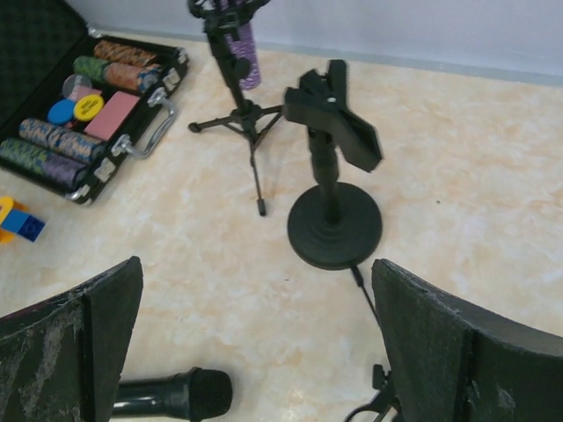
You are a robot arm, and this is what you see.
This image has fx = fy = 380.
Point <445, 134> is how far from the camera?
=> 0.487 meters
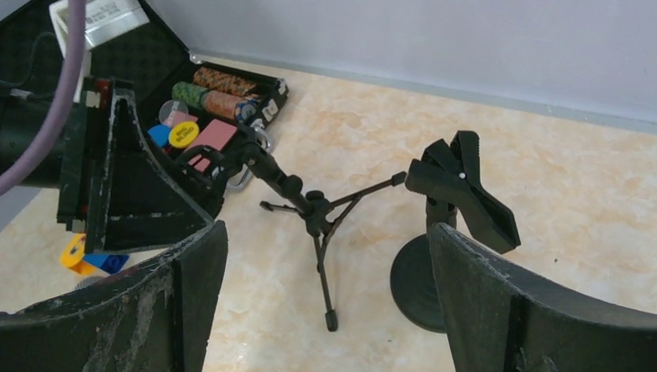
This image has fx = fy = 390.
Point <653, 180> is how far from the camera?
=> 0.429 meters
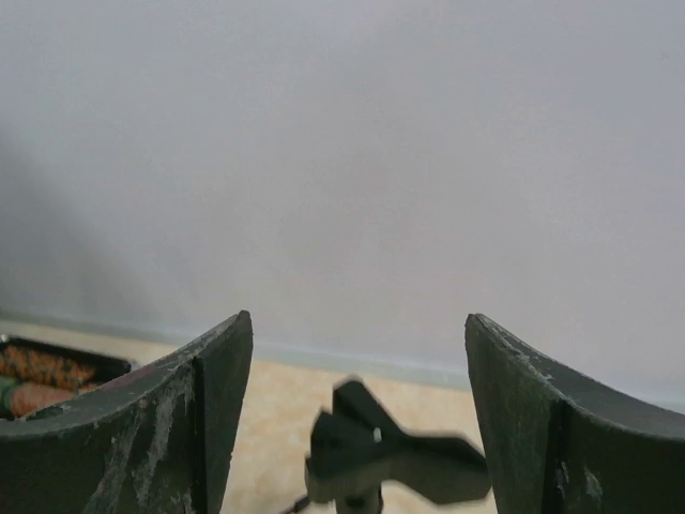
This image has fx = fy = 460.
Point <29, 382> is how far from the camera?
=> 0.570 meters
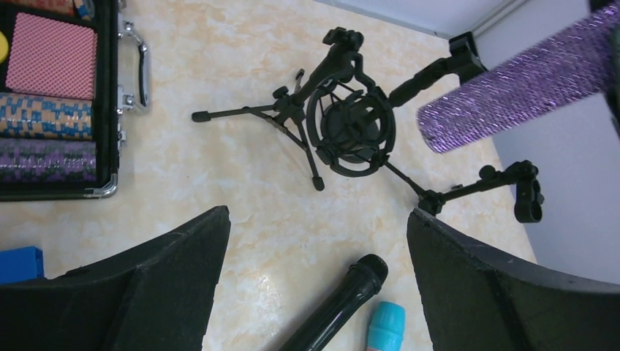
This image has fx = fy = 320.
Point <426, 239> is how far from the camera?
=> 0.122 meters
